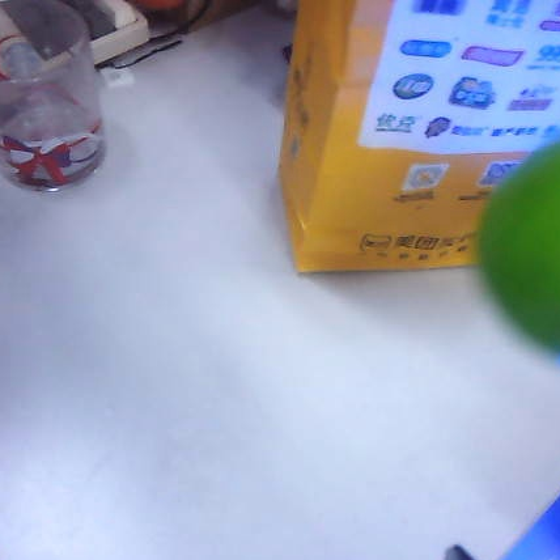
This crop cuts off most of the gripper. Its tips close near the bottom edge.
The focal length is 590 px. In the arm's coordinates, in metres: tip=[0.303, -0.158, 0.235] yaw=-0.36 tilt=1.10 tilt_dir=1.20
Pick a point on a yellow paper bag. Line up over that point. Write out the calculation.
Yellow paper bag: pixel (459, 130)
Spot straight below the gripper: below the image
Offset right in the image ≈ 0.094 m
Offset up in the image ≈ 0.202 m
Image right, in the arm's axes = (cos(yaw), sin(yaw)) = (cos(-0.36), sin(-0.36)) = (0.936, -0.352)
Image up, in the arm's axes = (-sin(yaw), cos(yaw)) = (0.352, 0.936)
Move = offset right × image right + offset up × image up = 0.094 × (0.936, -0.352) + 0.202 × (0.352, 0.936) = (0.159, 0.156) m
New position = tip + move = (0.303, -0.158) + (0.159, 0.156) = (0.462, -0.002) m
Length of the move = √(0.159² + 0.156²) = 0.223 m
Lined up to begin with (within 0.02 m)? 0.223 ≥ 0.02, so no
